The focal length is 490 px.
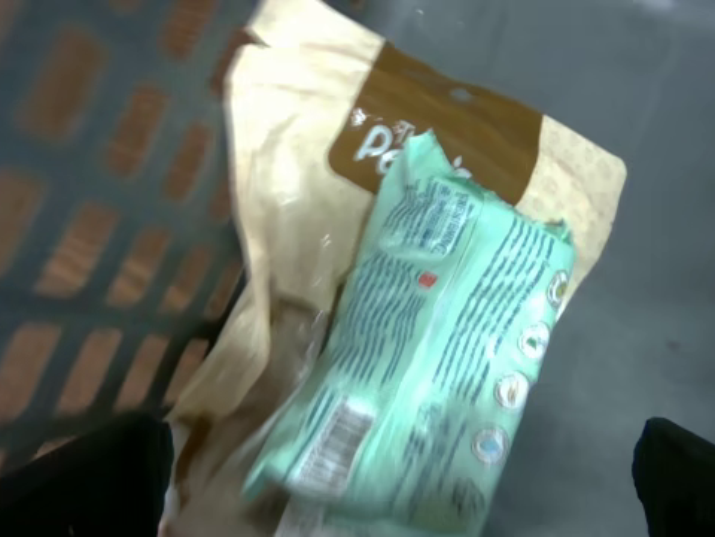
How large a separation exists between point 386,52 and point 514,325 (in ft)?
0.353

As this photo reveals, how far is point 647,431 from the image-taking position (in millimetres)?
89

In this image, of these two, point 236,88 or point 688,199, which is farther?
point 688,199

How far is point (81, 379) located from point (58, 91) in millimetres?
84

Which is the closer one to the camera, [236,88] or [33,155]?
[33,155]

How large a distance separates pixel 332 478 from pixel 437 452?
3.3 centimetres

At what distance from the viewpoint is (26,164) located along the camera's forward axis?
0.116 metres

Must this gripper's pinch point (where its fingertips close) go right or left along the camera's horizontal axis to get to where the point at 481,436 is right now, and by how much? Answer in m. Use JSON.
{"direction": "right", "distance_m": 0.033}

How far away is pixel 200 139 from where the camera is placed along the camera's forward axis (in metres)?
0.161

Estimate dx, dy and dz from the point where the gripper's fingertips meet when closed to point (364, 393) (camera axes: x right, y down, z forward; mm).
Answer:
(-5, 3, 50)

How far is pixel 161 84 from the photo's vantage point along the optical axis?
14.0 cm

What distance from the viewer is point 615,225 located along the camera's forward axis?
0.630 ft

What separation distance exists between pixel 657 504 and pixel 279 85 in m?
0.155

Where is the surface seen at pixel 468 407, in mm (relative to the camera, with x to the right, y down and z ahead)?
(36, 45, 153)

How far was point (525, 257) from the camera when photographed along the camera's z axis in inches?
6.04

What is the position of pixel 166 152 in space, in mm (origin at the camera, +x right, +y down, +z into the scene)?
(-57, -35, 151)

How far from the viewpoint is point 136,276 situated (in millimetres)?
158

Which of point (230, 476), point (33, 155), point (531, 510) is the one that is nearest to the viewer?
point (33, 155)

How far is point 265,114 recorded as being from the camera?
0.541ft

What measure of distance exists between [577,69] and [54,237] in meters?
0.208

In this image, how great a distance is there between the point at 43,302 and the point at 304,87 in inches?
3.96

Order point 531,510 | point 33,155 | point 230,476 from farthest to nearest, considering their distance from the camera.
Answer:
point 531,510
point 230,476
point 33,155

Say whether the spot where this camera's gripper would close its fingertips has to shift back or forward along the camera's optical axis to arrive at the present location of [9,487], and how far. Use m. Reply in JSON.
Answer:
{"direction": "back", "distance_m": 0.028}

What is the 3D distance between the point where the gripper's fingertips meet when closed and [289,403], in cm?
5.9

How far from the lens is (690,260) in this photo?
7.20 inches

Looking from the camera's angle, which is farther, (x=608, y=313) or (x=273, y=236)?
(x=608, y=313)

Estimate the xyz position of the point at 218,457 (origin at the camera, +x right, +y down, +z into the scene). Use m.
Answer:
(-0.044, 0.059, 0.156)
